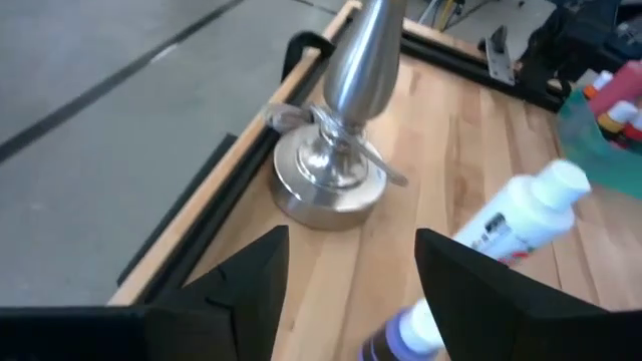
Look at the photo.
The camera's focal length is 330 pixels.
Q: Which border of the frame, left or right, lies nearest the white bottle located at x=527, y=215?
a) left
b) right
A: b)
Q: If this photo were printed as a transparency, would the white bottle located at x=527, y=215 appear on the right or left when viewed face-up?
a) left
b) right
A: b)
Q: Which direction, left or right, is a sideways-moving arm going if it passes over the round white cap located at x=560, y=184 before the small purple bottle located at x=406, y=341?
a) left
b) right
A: a)
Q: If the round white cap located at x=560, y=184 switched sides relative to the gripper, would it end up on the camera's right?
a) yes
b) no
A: b)
